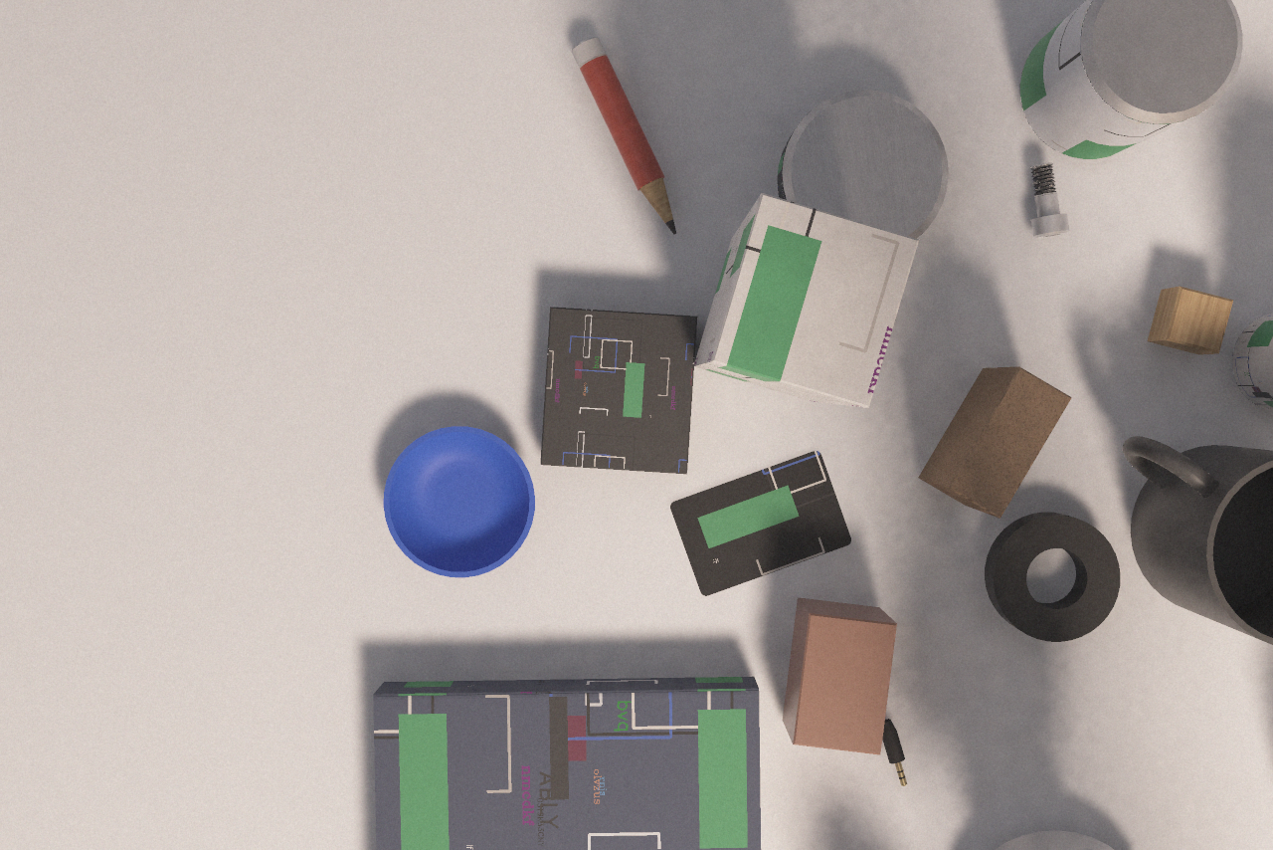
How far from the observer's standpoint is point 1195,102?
63.6cm

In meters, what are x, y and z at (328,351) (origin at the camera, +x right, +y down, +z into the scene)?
(-0.165, -0.039, 0.750)

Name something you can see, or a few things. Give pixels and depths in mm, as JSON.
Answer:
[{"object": "card", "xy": [761, 523], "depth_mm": 751}]

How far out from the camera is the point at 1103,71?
636 mm

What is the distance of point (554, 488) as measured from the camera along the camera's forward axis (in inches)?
29.60

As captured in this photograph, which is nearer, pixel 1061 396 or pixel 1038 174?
pixel 1061 396

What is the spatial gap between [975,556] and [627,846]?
0.787 ft

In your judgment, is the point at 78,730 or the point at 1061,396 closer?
the point at 1061,396

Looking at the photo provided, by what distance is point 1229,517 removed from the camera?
74.8cm

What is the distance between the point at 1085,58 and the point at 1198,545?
0.766ft

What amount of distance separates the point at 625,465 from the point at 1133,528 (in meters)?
0.275

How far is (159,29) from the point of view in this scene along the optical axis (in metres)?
0.744

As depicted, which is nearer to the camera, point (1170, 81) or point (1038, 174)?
point (1170, 81)

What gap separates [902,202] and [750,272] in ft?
0.589

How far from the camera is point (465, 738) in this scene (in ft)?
2.380

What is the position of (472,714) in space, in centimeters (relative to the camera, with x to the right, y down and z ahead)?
(-8.5, 15.0, 72.5)

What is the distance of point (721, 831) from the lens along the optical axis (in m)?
0.727

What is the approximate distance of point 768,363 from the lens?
566mm
